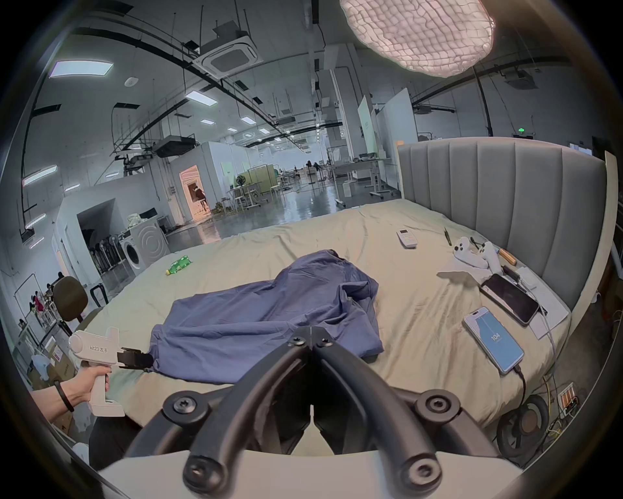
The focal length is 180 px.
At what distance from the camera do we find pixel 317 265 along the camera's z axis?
52.8cm

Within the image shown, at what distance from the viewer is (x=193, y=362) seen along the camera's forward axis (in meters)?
0.310

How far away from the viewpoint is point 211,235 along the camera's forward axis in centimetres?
377.2

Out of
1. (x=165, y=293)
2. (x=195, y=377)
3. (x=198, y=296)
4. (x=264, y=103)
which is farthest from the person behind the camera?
(x=264, y=103)

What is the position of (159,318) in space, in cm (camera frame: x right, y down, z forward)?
(-54.2, 24.5, 47.7)

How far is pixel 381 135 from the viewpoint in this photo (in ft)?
11.191

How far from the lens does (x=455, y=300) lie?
31.9 cm

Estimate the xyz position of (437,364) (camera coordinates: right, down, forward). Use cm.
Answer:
(20.7, 19.0, 21.9)

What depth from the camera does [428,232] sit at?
2.028ft

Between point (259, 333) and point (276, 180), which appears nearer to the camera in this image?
point (259, 333)

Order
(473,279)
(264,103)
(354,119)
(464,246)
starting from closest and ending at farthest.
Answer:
(473,279) → (464,246) → (354,119) → (264,103)

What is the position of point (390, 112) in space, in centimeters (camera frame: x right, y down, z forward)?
(142.2, -248.2, 252.8)

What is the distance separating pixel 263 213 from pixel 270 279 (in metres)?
4.141

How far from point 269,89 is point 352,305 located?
8.516 metres

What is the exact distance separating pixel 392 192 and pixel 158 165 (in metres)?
8.284

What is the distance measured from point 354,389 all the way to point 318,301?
1.282 feet

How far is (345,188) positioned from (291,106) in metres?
5.254

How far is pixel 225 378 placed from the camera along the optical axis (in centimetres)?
27.5

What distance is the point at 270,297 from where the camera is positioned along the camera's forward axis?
0.481m

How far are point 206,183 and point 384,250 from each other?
7588 millimetres

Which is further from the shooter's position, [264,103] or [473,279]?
[264,103]

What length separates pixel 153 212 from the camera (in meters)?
5.530

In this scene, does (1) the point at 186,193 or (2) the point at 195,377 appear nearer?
(2) the point at 195,377
